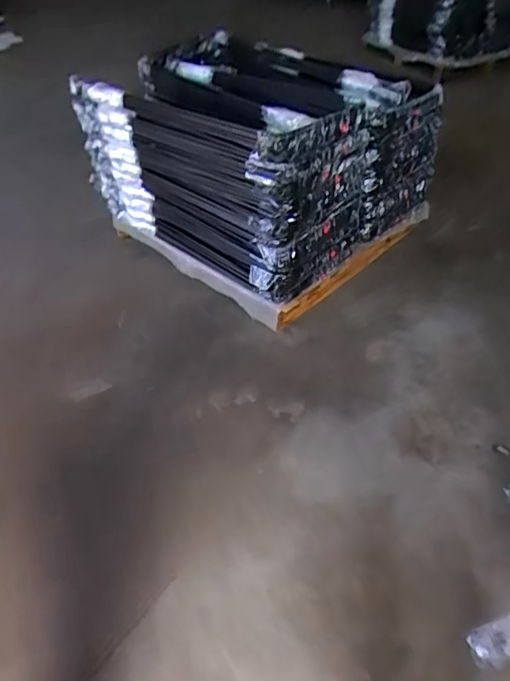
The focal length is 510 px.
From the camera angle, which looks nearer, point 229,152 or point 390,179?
point 229,152

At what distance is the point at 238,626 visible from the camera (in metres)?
1.15

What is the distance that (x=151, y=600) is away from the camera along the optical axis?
3.868ft

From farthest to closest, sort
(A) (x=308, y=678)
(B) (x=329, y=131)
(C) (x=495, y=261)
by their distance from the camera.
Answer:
(C) (x=495, y=261)
(B) (x=329, y=131)
(A) (x=308, y=678)

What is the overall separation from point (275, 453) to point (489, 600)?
61.9cm

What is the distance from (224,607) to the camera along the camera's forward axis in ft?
3.84

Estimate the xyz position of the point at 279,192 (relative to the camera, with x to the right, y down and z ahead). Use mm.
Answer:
(69, -413, 1416)

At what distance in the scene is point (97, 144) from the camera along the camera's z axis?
1761mm

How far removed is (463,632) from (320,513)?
0.41 metres

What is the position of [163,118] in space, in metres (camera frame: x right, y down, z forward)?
(-0.253, -0.616, 1.404)

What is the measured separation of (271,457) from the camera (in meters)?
1.43

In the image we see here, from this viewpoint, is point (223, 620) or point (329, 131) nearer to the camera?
point (223, 620)

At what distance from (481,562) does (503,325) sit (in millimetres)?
781

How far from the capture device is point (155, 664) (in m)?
1.10

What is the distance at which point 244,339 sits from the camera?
174.7 cm

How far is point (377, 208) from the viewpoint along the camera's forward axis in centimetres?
183.6

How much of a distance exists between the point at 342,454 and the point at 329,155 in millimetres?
854

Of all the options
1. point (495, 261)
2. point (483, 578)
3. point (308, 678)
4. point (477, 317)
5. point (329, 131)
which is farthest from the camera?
point (495, 261)

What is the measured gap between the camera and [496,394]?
5.109 ft

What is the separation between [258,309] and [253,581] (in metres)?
0.88

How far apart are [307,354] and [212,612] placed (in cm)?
81.3

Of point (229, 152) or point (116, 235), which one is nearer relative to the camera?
point (229, 152)

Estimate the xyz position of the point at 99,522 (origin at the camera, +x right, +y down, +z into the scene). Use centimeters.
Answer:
(-41.9, 48.9, 136.1)
